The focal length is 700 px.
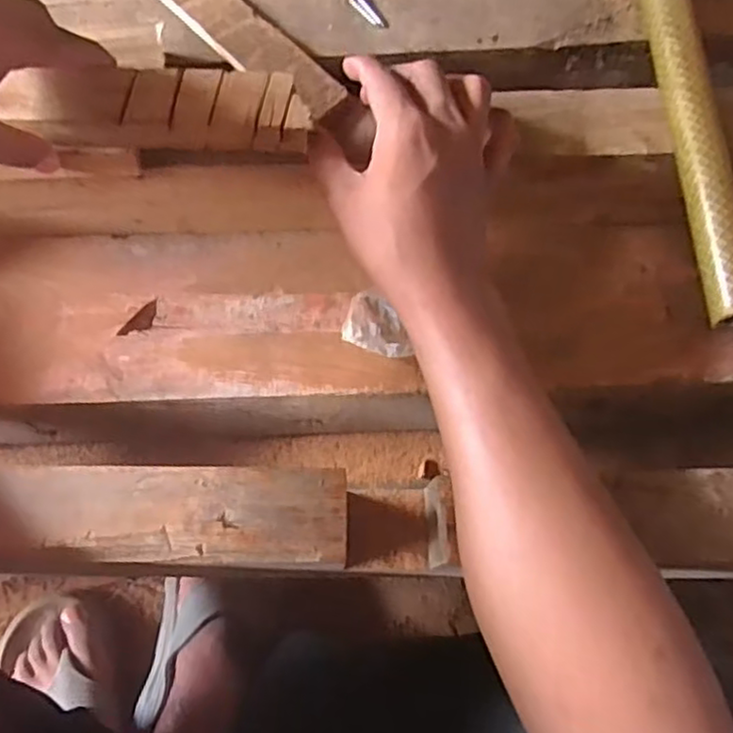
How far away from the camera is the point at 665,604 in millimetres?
306

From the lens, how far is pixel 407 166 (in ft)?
1.22

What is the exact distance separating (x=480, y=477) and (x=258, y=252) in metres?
0.25

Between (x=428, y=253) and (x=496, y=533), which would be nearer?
(x=496, y=533)

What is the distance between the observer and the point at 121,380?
438mm

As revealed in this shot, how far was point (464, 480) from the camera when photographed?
0.35 meters

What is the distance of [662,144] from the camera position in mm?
451

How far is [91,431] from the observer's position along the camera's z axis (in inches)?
18.28

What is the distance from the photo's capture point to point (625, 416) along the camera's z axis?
46.2 cm

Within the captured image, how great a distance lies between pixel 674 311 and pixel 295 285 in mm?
258

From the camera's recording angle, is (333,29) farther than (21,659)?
No

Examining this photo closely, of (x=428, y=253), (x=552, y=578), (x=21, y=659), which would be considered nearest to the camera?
(x=552, y=578)

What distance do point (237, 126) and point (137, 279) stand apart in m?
0.14

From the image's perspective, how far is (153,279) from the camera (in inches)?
19.04

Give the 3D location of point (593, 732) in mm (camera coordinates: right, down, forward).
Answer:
(93, 151, 290)

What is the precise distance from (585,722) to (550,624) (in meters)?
0.04

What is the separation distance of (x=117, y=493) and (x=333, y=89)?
0.28 m

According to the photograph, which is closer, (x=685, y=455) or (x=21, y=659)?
(x=685, y=455)

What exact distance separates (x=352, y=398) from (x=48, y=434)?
205 millimetres

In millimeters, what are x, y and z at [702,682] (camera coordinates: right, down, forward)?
(136, 129, 289)

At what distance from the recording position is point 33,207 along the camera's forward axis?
0.47 meters

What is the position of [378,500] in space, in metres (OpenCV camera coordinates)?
(0.007, 0.086, 0.448)

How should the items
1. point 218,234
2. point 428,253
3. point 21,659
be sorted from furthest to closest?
point 21,659 > point 218,234 > point 428,253
